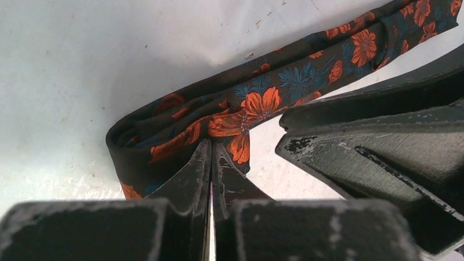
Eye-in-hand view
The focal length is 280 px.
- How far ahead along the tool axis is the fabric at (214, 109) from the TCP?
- About 1.8 centimetres along the axis.
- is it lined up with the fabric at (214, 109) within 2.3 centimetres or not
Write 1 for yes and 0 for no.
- 1
